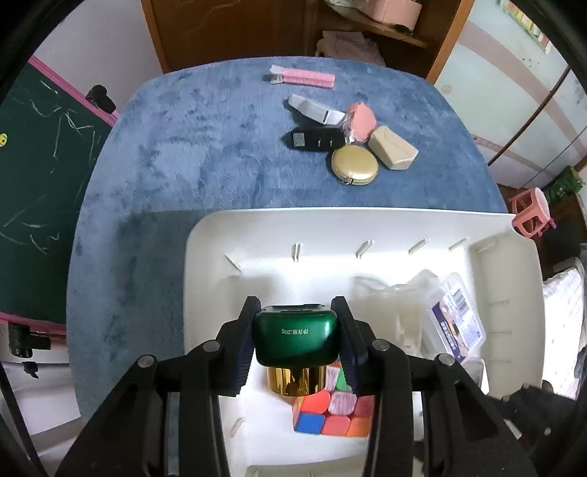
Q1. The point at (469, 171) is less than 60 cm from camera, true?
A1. yes

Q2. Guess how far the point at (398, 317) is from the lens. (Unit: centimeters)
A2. 18.7 cm

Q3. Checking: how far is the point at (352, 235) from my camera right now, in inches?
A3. 6.4 in

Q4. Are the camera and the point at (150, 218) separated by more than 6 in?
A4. yes

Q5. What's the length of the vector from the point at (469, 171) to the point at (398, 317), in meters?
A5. 0.261 m

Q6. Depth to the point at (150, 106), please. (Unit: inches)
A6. 10.7 in

